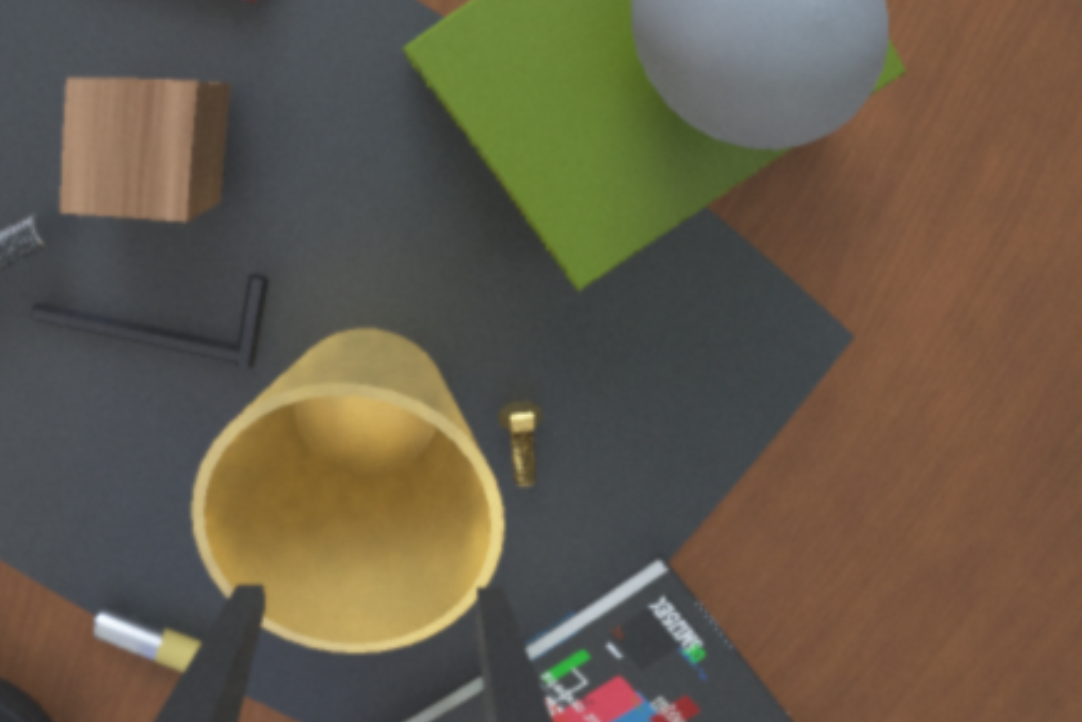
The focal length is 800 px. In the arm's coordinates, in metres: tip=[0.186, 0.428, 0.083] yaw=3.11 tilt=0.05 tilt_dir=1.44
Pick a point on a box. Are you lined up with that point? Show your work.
Box: pixel (586, 83)
Going straight down, the gripper lands at: (390, 398)
Error right in the picture ≈ 0.050 m
Error up in the picture ≈ 0.103 m
Picture right, in the arm's axes = (cos(yaw), sin(yaw)) = (cos(3.11), sin(3.11)) = (-1.000, 0.032)
Picture up, in the arm's axes = (-sin(yaw), cos(yaw)) = (-0.032, -1.000)
Move = error right * picture right + error up * picture up = 0.050 * (-1.000, 0.032) + 0.103 * (-0.032, -1.000) = (-0.053, -0.101) m
Target = tip + move = (0.186, 0.428) + (-0.053, -0.101) = (0.133, 0.327) m
Length of the move = sqrt((-0.053)^2 + (-0.101)^2) = 0.114 m
Lined up (within 0.02 m)? 0.114 >= 0.02, so no
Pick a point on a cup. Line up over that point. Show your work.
Cup: pixel (351, 499)
Going straight down, the gripper lands at: (390, 398)
Error right in the picture ≈ -0.013 m
Error up in the picture ≈ -0.030 m
Picture right, in the arm's axes = (cos(yaw), sin(yaw)) = (cos(3.11), sin(3.11)) = (-1.000, 0.032)
Picture up, in the arm's axes = (-sin(yaw), cos(yaw)) = (-0.032, -1.000)
Move = error right * picture right + error up * picture up = -0.013 * (-1.000, 0.032) + (-0.030) * (-0.032, -1.000) = (0.014, 0.030) m
Target = tip + move = (0.186, 0.428) + (0.014, 0.030) = (0.200, 0.458) m
Length of the move = sqrt(0.014^2 + 0.030^2) = 0.033 m
Lined up before the move (within 0.02 m)? 0.033 >= 0.02, so no
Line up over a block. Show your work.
Block: pixel (142, 147)
Going straight down, the gripper lands at: (390, 398)
Error right in the picture ≈ -0.066 m
Error up in the picture ≈ 0.086 m
Picture right, in the arm's axes = (cos(yaw), sin(yaw)) = (cos(3.11), sin(3.11)) = (-1.000, 0.032)
Picture up, in the arm's axes = (-sin(yaw), cos(yaw)) = (-0.032, -1.000)
Move = error right * picture right + error up * picture up = -0.066 * (-1.000, 0.032) + 0.086 * (-0.032, -1.000) = (0.063, -0.088) m
Target = tip + move = (0.186, 0.428) + (0.063, -0.088) = (0.249, 0.340) m
Length of the move = sqrt(0.063^2 + (-0.088)^2) = 0.108 m
Lined up before the move (within 0.02 m)? 0.108 >= 0.02, so no
